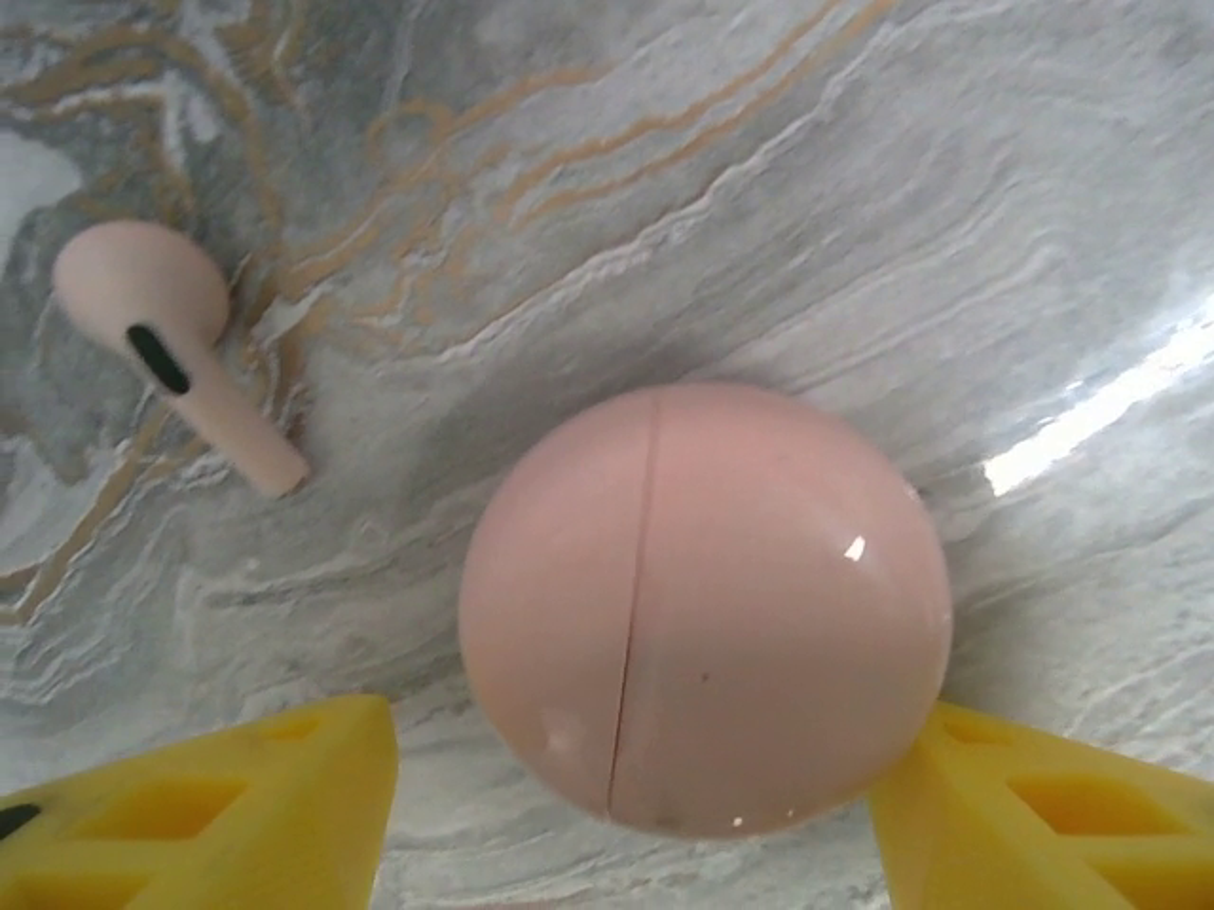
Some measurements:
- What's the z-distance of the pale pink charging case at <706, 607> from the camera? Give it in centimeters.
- 6.7 cm
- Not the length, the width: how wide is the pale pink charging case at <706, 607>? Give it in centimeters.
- 4.8 cm
